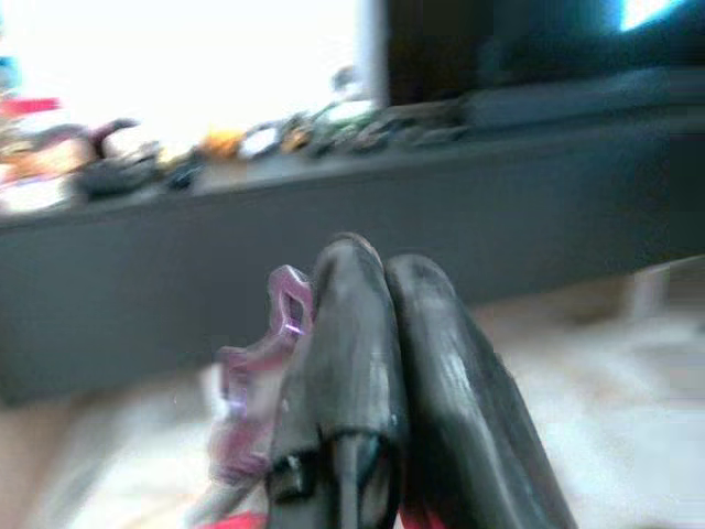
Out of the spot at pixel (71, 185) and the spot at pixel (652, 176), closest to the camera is the spot at pixel (71, 185).
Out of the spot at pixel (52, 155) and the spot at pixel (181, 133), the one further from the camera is the spot at pixel (181, 133).
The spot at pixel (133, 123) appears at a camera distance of 893 millimeters.
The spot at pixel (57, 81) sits 907 millimeters from the camera.
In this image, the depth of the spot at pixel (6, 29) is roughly 852 millimeters.
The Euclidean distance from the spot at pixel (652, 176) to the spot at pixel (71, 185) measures 1149 millimeters.
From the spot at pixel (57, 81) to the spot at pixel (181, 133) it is 258 millimeters.
